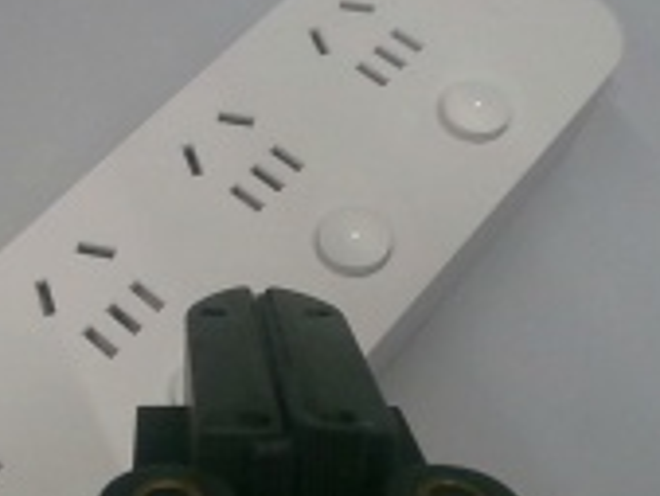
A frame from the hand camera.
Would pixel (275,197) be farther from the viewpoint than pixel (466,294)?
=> No
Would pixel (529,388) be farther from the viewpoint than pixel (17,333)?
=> Yes
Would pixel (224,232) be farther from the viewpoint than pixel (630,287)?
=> No
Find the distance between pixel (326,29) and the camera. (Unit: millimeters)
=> I'd estimate 200 millimetres.
